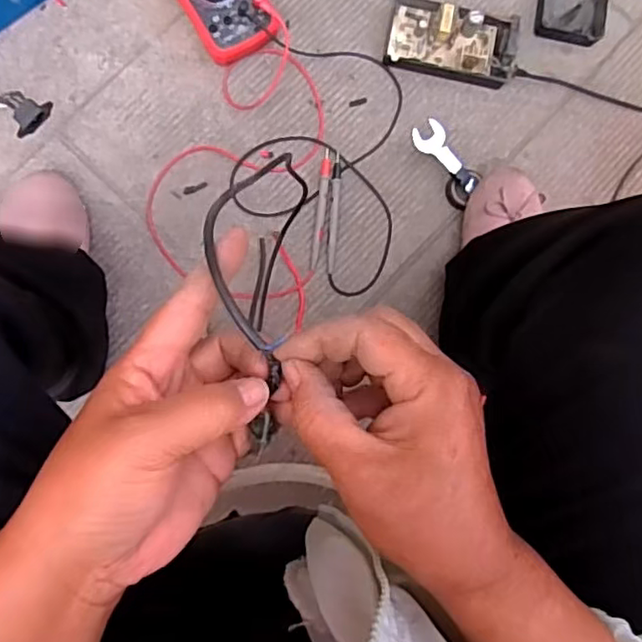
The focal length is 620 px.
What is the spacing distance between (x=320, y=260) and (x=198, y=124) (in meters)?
0.213

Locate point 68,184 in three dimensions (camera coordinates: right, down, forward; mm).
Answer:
(-275, -151, 674)

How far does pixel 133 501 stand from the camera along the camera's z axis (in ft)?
0.806

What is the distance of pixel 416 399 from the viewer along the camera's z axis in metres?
0.257

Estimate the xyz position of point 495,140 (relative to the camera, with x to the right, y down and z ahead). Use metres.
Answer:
(0.209, -0.219, 0.732)

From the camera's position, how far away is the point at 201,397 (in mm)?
258

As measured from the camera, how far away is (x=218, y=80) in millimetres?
713

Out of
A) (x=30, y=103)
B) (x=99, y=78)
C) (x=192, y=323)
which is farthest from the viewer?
(x=99, y=78)

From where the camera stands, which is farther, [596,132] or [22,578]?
[596,132]

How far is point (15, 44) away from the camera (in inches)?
27.30

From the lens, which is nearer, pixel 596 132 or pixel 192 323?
pixel 192 323

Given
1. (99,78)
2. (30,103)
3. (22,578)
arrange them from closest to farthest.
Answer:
(22,578) → (30,103) → (99,78)

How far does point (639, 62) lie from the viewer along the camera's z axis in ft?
2.448

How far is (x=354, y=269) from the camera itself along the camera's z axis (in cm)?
71.8

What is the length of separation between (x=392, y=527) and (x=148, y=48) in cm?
64.8

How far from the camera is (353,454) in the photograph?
0.260m

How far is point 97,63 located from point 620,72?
0.628 meters

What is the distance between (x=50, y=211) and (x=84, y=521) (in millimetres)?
489

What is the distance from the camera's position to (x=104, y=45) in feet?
2.317

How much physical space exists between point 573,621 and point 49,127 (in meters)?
0.685

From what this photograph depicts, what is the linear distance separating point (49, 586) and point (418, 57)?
66.0cm

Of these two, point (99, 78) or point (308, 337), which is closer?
point (308, 337)

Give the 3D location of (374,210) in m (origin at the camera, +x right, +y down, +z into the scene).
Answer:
(0.063, -0.132, 0.722)
